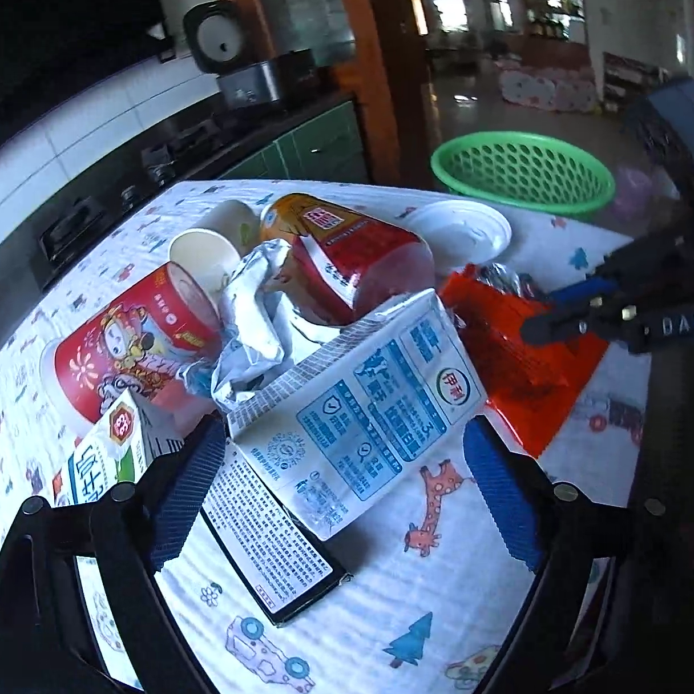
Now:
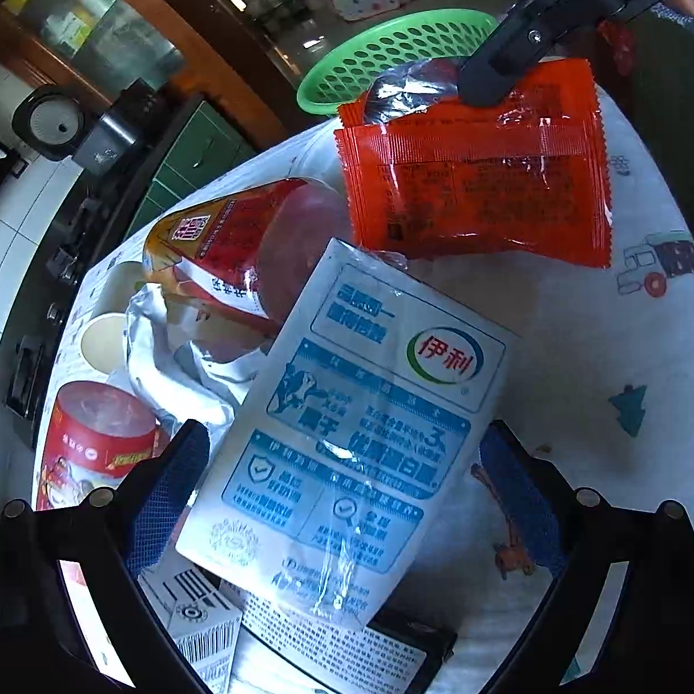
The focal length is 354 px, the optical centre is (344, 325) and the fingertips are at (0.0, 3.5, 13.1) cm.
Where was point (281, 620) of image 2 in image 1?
[236, 505]
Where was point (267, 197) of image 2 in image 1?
[393, 236]
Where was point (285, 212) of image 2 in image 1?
[397, 252]
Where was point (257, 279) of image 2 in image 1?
[359, 282]
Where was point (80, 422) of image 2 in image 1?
[178, 293]
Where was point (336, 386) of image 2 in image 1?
[395, 375]
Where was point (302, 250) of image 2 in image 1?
[392, 280]
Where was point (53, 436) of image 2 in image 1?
[144, 290]
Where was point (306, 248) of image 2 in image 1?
[394, 280]
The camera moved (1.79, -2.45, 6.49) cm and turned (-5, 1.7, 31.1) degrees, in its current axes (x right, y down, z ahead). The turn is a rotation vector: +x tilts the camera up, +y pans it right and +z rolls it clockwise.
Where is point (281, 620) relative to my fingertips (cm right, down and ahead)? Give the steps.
Same point in image 1: (236, 505)
Lens distortion: too large to triangulate
Depth by eye ≈ 11.3 cm
Right of the camera ≈ -2.8 cm
Down from the camera ≈ 12.9 cm
Offset = (right, down, depth) - fingertips = (-2.8, 12.9, 11.3) - (0.0, 3.5, 13.1) = (-2.8, 9.4, -1.8) cm
Between the fingers? no
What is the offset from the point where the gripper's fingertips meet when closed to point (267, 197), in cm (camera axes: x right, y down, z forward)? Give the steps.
Same point in image 1: (393, 236)
Lens distortion: too large to triangulate
Depth by eye ≈ 15.4 cm
Right of the camera ≈ -3.6 cm
Down from the camera ≈ -6.0 cm
Offset = (right, down, depth) - fingertips = (-3.6, -6.0, 15.4) - (0.0, 3.5, 13.1) = (-3.6, -9.5, 2.3) cm
Between the fingers? no
